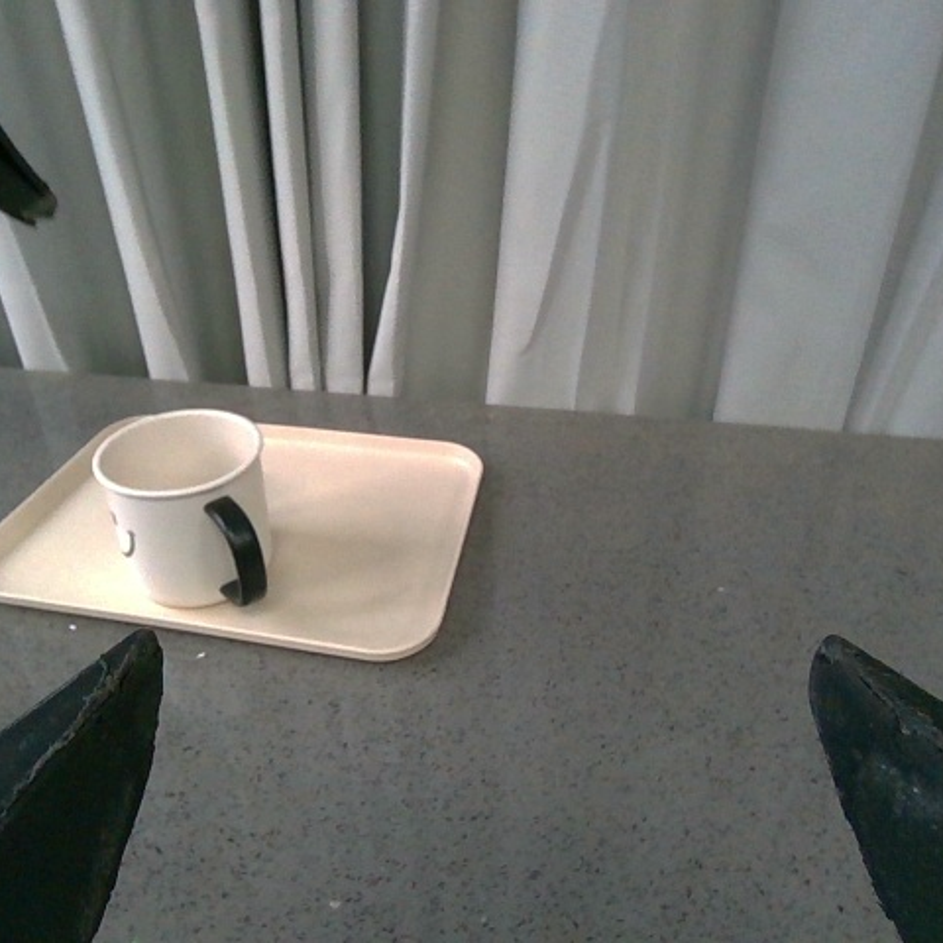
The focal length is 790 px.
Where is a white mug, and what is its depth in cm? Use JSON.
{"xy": [179, 496], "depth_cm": 41.1}
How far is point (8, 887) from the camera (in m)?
0.07
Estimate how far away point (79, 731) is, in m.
0.08
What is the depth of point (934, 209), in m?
0.52
